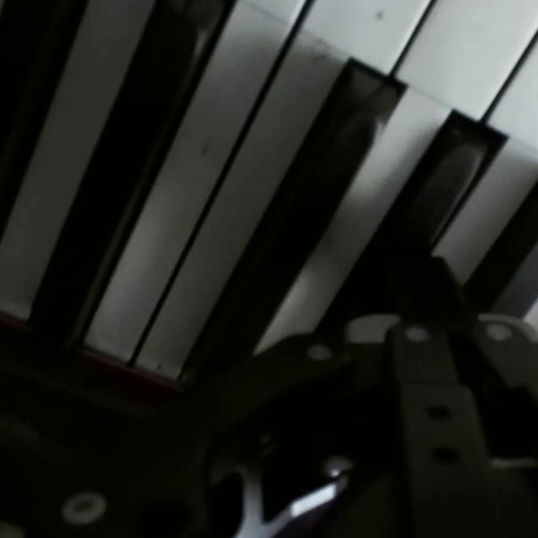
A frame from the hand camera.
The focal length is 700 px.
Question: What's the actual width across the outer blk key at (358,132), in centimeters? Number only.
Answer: 1.5

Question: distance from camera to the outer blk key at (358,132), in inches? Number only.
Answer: 6.0

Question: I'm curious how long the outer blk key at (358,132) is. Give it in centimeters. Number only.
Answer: 8.4

